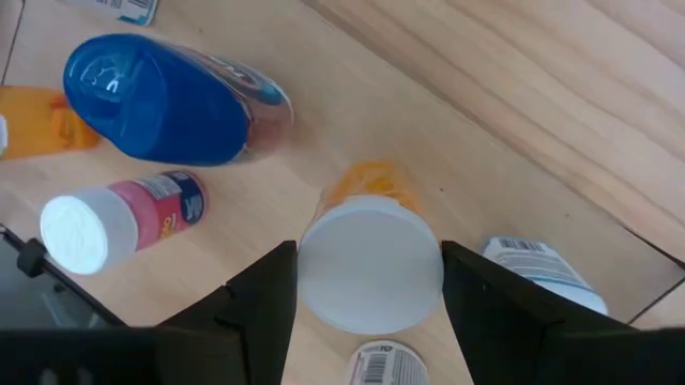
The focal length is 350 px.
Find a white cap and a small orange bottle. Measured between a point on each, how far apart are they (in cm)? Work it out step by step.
White cap: pixel (369, 257), depth ≈ 10.6 cm
Small orange bottle: pixel (44, 128), depth ≈ 19.3 cm
Difference in the image plane ≈ 18.3 cm
Depth difference = 19.3 − 10.6 = 8.7 cm
Total distance = √(difference in the image plane² + depth difference²) = √(18.3² + 8.7²) = 20.3 cm
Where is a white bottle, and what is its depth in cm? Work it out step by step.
Position in the image: (519, 255)
Opposite edges: (491, 238), (595, 291)
Apparent size = √((595 − 491)² + (291 − 238)²) = 117 px
True size ≈ 5.3 cm
Depth = focal length × true size ÷ apparent size = 350 × 5.3 ÷ 117 = 15.9 cm
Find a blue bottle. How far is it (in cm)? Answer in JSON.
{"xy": [184, 107], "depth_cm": 11.8}
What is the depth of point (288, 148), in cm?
20.4
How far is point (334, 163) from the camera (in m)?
0.199
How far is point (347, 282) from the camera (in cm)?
10.8
